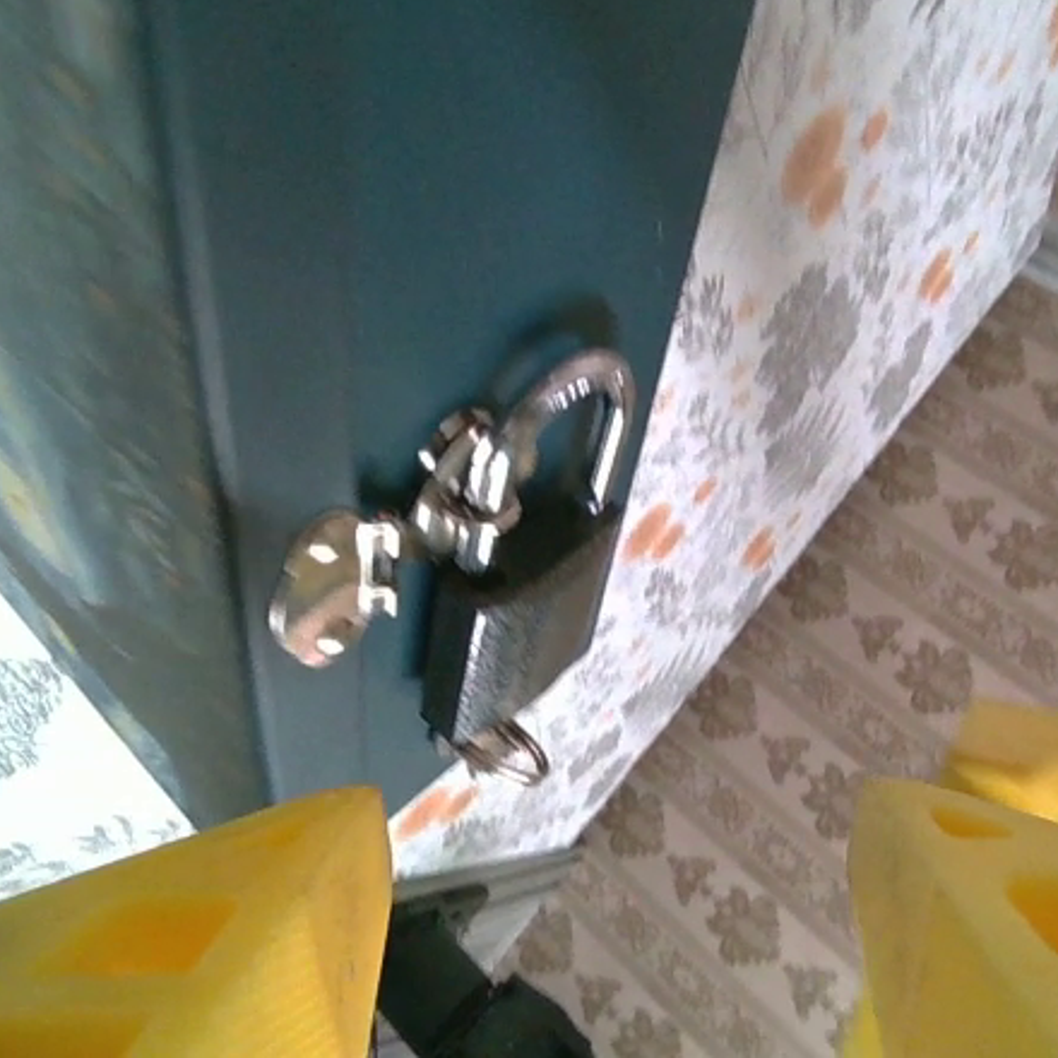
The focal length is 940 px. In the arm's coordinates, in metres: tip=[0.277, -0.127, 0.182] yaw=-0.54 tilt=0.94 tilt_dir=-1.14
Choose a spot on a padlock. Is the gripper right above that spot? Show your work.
Padlock: at (522, 590)
Where the gripper would land: (368, 602)
Gap right in the image ≈ 0.017 m
Gap up in the image ≈ -0.012 m
Image right, in the arm's axes = (cos(yaw), sin(yaw)) = (cos(-0.54), sin(-0.54)) = (0.858, -0.514)
Image up, in the arm's axes = (-sin(yaw), cos(yaw)) = (0.514, 0.858)
Move = gap right · image right + gap up · image up = 0.017 · (0.858, -0.514) + (-0.012) · (0.514, 0.858) = (0.008, -0.019) m
Target = tip + move = (0.277, -0.127) + (0.008, -0.019) = (0.285, -0.146) m
Length of the move = √(0.008² + (-0.019)²) = 0.021 m
Lined up (within 0.02 m)? 0.021 ≥ 0.02, so no
